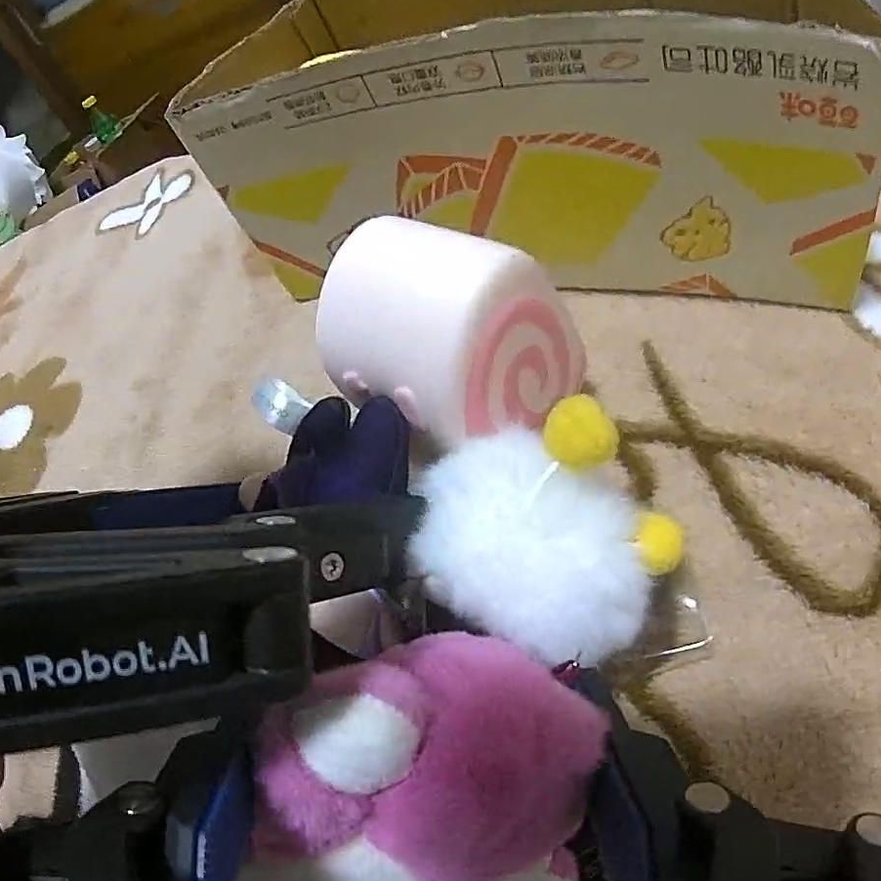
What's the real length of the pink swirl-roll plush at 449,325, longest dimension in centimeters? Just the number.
7.2
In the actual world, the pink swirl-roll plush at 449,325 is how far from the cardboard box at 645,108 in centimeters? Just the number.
9.0
